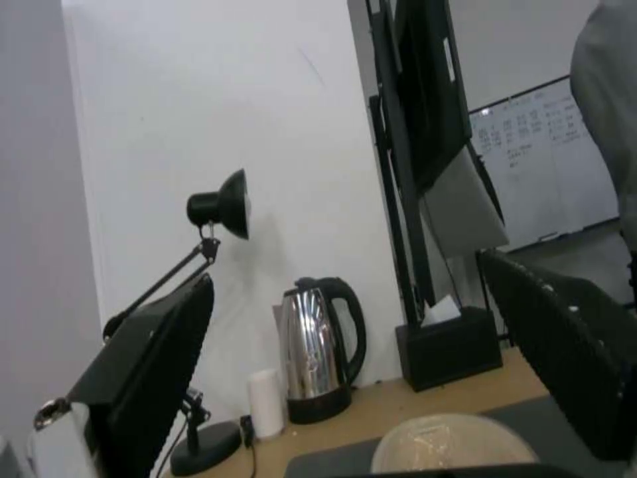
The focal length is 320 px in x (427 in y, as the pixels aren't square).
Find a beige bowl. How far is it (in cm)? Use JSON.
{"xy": [434, 442], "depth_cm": 38.2}
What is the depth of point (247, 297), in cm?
87.3
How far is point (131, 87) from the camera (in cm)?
94.5
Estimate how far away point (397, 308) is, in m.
0.820
